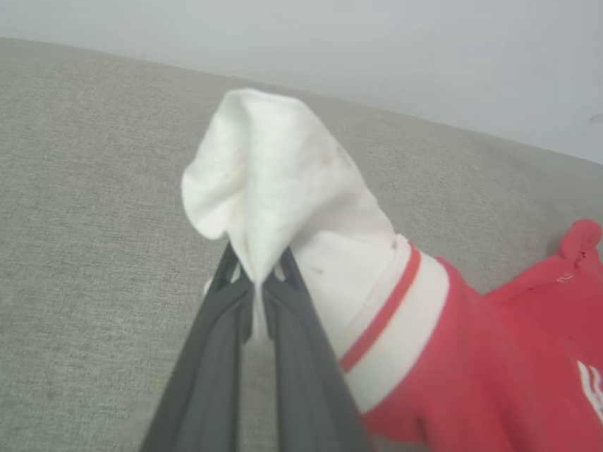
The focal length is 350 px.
what depth is the spot at pixel (253, 23) at
(Unit: centimetres) Just the number. Answer: 53.8
what is distance of the spot at pixel (158, 382) to the camera
(Unit: centimetres) Just the number. Answer: 16.8
The spot at pixel (29, 413) is it farther from camera than the spot at pixel (427, 172)? (Y/N) Answer: N.
Please tell me the depth of the spot at pixel (195, 271) as seen from the camera. (Unit: centimetres) Just the number. Answer: 21.1
Tell me the distance from the viewpoint to the spot at pixel (497, 55). (Unit: centimetres) Just the number. Answer: 61.7
Distance between the spot at pixel (80, 97) and the spot at pixel (497, 55) please
(Unit: centimetres) Just the number. Answer: 66.3
Along the viewing direction, how far away is the spot at pixel (80, 97)? (Unit: centimetres) Just the number. Answer: 29.9
